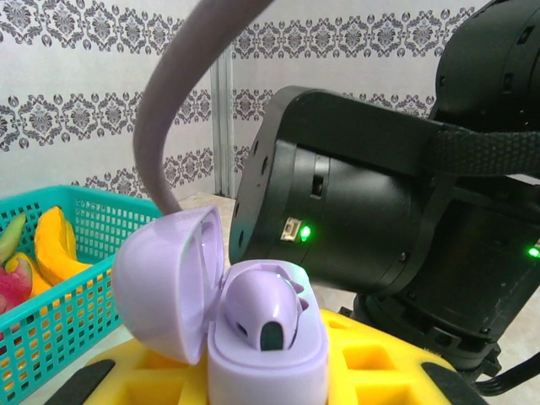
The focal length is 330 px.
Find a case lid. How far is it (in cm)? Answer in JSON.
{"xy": [167, 270], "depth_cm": 5.7}
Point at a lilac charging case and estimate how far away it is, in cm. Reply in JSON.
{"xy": [179, 305], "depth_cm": 5.7}
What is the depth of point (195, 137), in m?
0.755
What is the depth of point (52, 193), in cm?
48.7
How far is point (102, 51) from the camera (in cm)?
53.0
